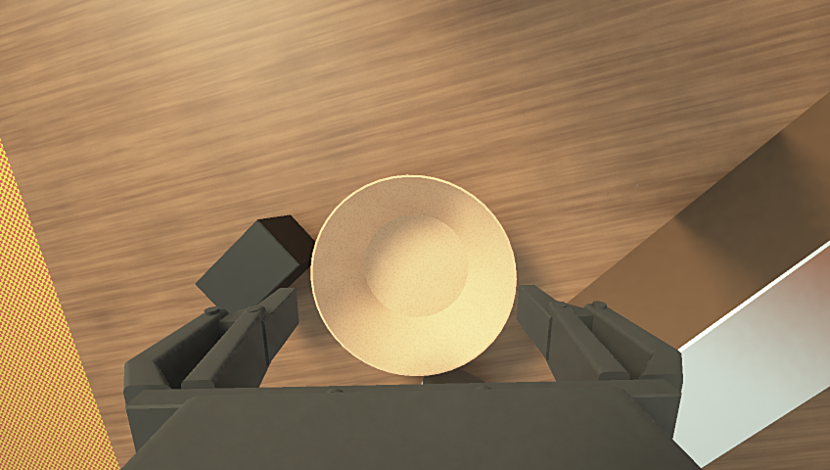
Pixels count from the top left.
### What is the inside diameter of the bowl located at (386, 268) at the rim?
13 cm.

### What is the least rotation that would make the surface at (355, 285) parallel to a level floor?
51°.

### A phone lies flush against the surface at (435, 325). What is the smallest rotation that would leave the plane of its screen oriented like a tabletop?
50°.

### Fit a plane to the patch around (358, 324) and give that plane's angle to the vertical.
37°.

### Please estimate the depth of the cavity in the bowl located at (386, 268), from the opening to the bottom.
3 cm.

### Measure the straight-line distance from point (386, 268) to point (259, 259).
9 cm.

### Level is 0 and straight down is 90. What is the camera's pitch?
80°.

